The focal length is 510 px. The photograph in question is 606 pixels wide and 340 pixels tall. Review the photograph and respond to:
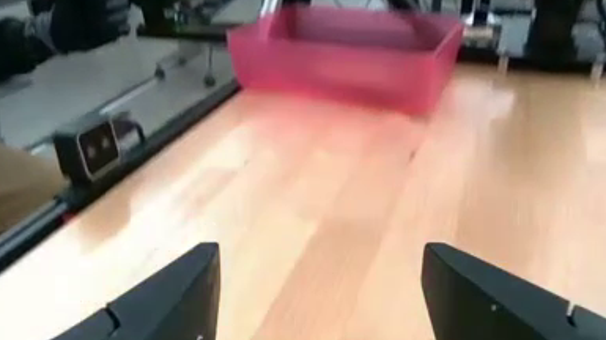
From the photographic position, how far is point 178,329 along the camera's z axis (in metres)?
0.073

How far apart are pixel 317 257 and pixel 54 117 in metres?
2.784

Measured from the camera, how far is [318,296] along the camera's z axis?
1.028 ft

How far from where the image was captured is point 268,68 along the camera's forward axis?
0.603 m

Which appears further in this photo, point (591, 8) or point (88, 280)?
point (591, 8)

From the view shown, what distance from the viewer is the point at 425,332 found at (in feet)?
0.939

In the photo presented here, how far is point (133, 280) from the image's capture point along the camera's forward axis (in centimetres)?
32.7

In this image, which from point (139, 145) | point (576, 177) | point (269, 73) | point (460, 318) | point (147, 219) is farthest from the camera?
point (269, 73)

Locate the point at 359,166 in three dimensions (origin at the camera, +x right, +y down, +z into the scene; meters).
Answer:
(0.050, -0.003, 0.455)

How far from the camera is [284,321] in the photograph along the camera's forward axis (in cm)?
29.5

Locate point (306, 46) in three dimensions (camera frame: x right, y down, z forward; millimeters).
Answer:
(3, -137, 570)

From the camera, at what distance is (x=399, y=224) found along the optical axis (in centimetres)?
37.7

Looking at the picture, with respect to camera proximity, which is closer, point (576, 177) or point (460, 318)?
point (460, 318)

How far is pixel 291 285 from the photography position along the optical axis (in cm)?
32.2

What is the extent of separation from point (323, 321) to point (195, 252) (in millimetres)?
212

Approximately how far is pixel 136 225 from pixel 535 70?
0.537 m

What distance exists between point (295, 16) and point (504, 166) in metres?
0.403

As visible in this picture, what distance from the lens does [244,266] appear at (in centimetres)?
33.8

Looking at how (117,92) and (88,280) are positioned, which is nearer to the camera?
(88,280)

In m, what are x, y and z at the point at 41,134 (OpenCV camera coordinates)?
(-1.344, -0.182, 2.560)

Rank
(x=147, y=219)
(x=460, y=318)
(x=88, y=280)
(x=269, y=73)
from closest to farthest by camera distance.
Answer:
1. (x=460, y=318)
2. (x=88, y=280)
3. (x=147, y=219)
4. (x=269, y=73)

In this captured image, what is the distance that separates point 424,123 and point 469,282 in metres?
0.461

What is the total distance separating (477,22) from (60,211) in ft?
2.225
